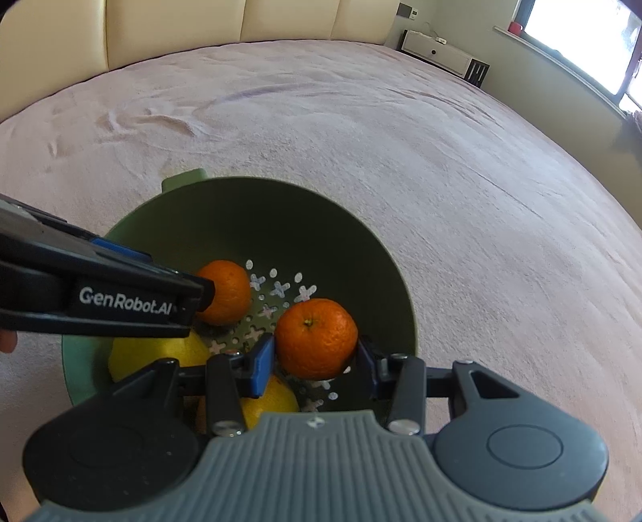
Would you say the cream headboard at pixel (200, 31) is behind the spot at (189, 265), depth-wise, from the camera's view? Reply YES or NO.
YES
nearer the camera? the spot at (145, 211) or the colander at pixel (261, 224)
the spot at (145, 211)
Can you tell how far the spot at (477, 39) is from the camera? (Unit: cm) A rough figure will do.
135 centimetres
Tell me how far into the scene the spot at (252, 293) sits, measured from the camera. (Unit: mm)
235 millimetres
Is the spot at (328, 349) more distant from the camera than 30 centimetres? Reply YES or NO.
NO
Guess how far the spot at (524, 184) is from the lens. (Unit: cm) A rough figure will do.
49 centimetres
